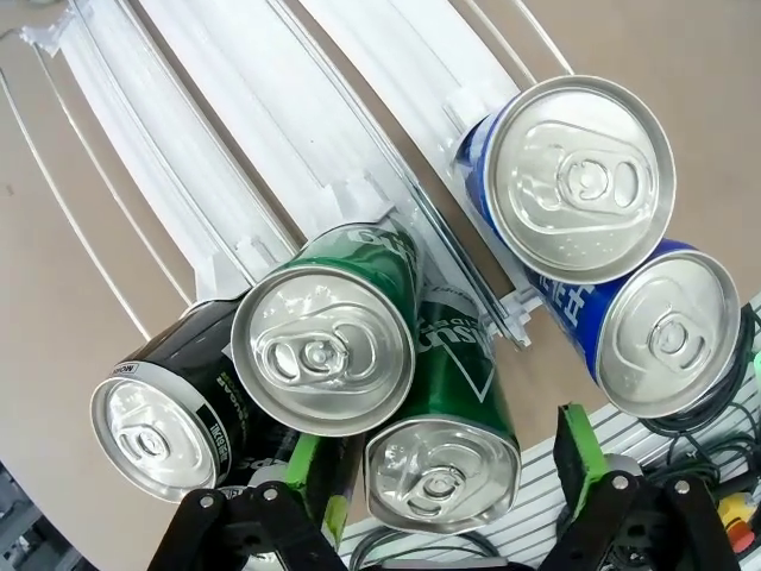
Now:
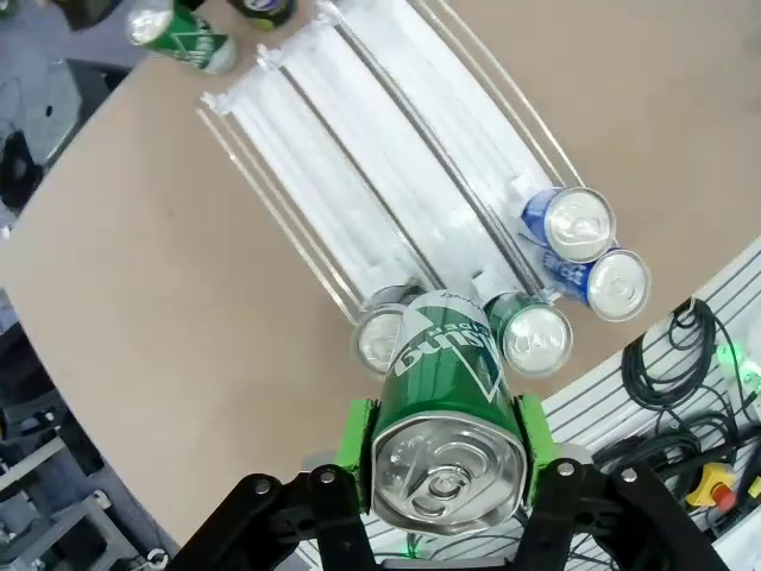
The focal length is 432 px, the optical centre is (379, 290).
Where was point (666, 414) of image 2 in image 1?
[682, 439]
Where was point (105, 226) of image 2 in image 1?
out of view
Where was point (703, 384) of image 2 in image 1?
[732, 401]
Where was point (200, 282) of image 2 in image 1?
[43, 277]
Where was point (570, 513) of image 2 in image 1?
on the gripper
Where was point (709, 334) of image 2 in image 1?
[747, 338]
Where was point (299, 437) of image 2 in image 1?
hidden
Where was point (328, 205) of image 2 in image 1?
[163, 160]
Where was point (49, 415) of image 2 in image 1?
hidden
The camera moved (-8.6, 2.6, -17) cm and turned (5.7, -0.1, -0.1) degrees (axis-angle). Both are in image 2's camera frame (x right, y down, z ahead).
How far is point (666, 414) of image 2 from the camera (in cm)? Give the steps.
Match in image 1: (682, 439)
Lens distortion: too large to triangulate
Estimated depth ≈ 56.6 cm
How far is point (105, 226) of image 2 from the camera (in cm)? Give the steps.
Match in image 1: out of view, so can't triangulate
Estimated depth ≈ 46.5 cm
